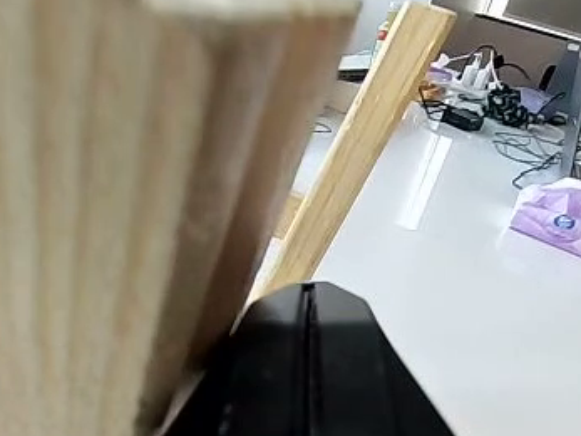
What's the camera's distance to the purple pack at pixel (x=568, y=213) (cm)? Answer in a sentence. The range from the camera to the purple pack at pixel (x=568, y=213) is 63 cm.
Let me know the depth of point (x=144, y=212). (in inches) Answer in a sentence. The z-distance from the camera to point (x=144, y=212) is 2 in.
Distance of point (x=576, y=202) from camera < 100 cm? yep
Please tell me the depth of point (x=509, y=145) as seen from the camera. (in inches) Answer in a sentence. The z-distance from the camera to point (x=509, y=145) is 44 in.
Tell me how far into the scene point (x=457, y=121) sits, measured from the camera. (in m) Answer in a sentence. From the viewpoint of this photo, point (x=457, y=121) is 1.16 m away.
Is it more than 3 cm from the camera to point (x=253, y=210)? yep
